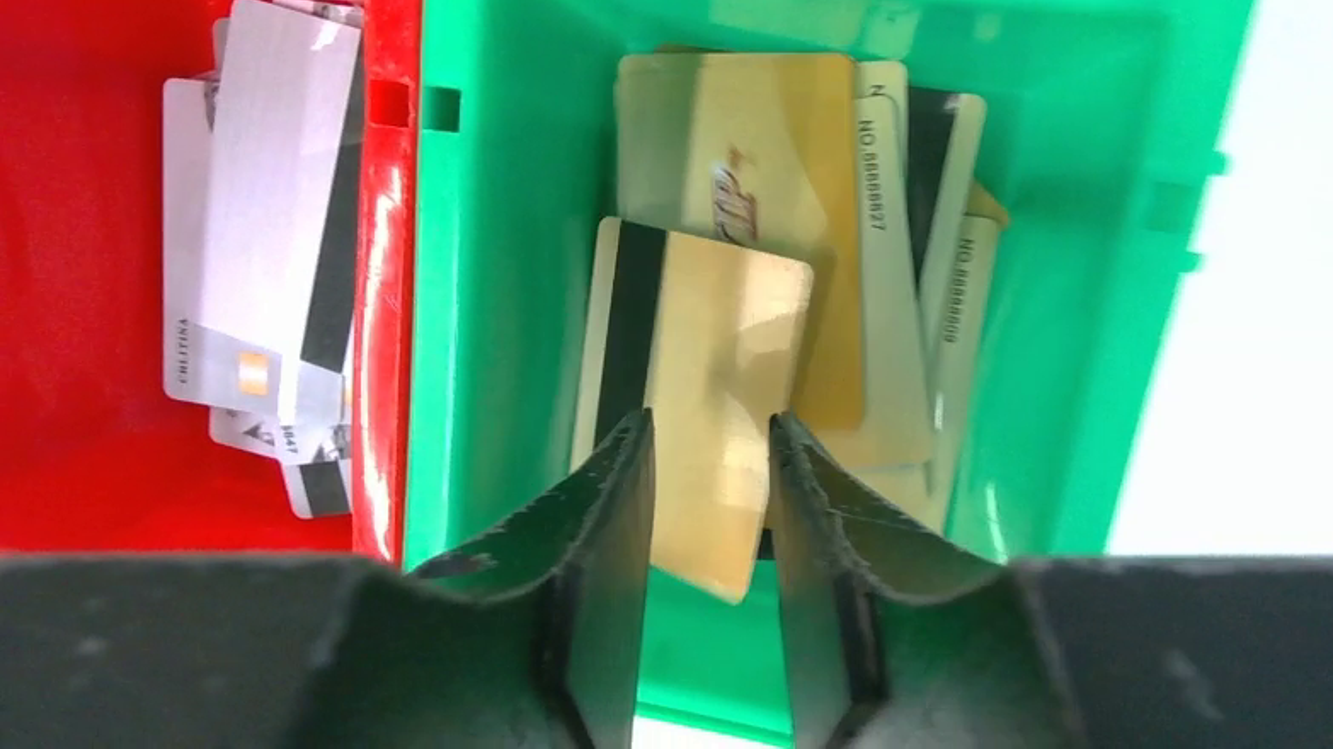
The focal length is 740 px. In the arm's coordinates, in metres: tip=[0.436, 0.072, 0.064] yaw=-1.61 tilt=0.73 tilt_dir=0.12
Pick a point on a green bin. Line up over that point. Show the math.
Green bin: at (1085, 26)
Going straight down, the gripper lands at: (715, 416)
Gap right in the image ≈ 0.059 m
Gap up in the image ≈ 0.068 m
Image right, in the arm's axes = (cos(yaw), sin(yaw)) = (cos(-1.61), sin(-1.61)) = (-0.039, -0.999)
Image up, in the arm's axes = (-sin(yaw), cos(yaw)) = (0.999, -0.039)
Move = gap right × image right + gap up × image up = 0.059 × (-0.039, -0.999) + 0.068 × (0.999, -0.039) = (0.066, -0.062) m
Goal = tip + move = (0.436, 0.072) + (0.066, -0.062) = (0.502, 0.010) m
Distance to move = √(0.066² + (-0.062)²) = 0.091 m
Already lined up (within 0.02 m)? 0.091 ≥ 0.02, so no
